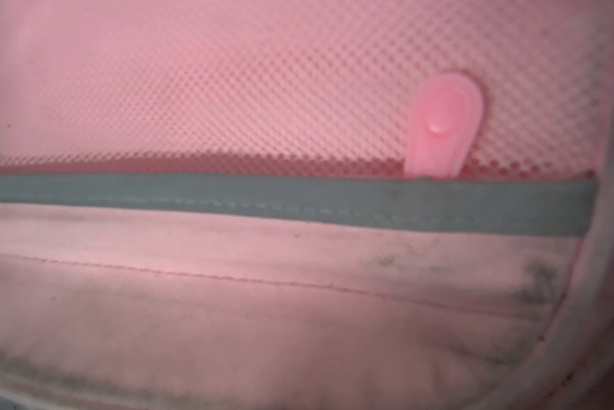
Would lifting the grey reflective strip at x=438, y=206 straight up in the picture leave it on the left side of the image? no
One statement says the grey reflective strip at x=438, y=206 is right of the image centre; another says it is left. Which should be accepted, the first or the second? the first
